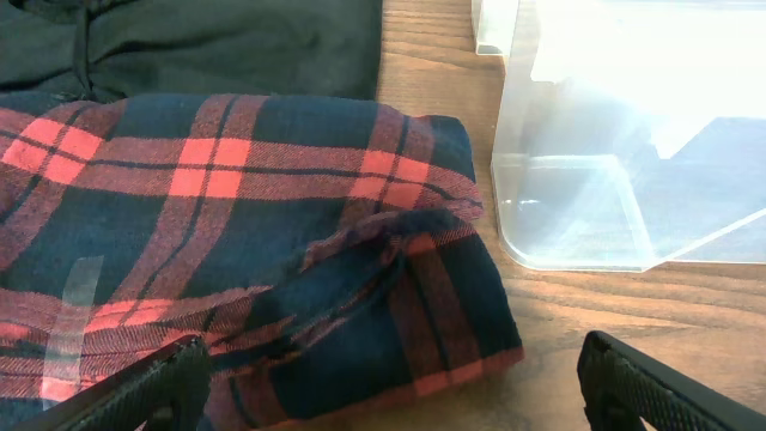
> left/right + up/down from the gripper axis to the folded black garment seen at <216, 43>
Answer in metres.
0.103 metres left, 0.063 metres up.
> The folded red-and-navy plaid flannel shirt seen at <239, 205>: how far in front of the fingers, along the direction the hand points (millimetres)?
Approximately 80 millimetres.
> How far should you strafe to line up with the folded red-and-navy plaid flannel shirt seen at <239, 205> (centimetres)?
6.2 centimetres left.
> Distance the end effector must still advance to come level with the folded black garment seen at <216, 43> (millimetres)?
Approximately 185 millimetres.
